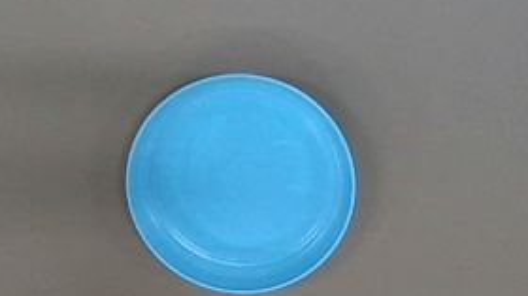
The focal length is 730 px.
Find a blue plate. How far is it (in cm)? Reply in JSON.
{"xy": [238, 181], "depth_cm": 65.2}
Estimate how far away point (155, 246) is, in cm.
64.9
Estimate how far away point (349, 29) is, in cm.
62.1
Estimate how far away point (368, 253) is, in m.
0.661
